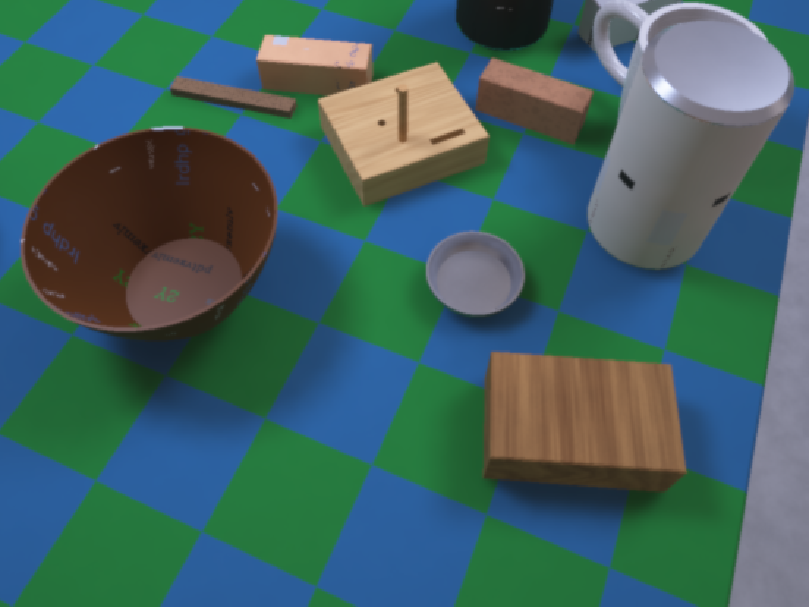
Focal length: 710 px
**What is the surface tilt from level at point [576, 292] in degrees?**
0°

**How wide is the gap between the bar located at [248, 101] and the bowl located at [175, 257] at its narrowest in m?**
0.09 m

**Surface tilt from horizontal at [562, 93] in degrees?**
0°

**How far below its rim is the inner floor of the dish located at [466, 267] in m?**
0.01 m

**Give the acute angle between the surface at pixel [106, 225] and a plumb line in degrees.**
26°

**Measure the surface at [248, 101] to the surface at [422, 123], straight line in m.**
0.12 m

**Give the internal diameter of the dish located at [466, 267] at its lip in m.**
0.05 m

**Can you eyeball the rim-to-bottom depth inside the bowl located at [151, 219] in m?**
0.06 m

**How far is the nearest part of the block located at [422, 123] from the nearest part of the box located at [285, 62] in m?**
0.01 m

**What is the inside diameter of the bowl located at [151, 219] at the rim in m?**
0.11 m

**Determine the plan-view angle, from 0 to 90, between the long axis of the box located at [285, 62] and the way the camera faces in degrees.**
84°

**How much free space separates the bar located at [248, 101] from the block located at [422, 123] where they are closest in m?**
0.02 m

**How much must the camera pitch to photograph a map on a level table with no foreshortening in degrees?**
29°

